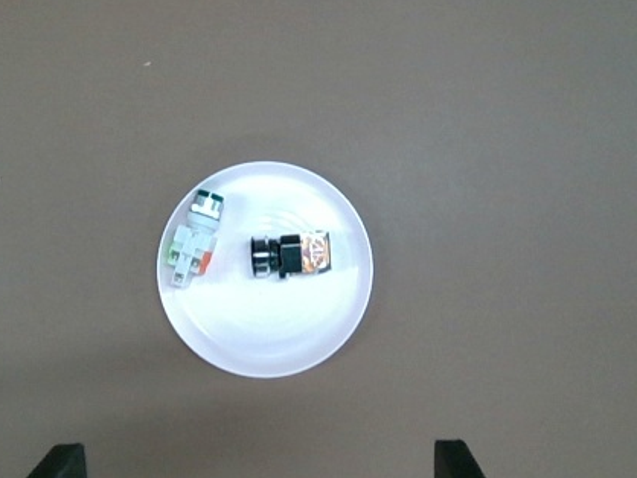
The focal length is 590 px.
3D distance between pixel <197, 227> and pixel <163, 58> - 6.3 inches
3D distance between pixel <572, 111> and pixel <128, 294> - 16.9 inches
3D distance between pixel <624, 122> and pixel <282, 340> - 14.3 inches
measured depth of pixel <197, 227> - 19.2 inches
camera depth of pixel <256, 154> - 20.6 inches
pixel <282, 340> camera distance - 20.4 inches
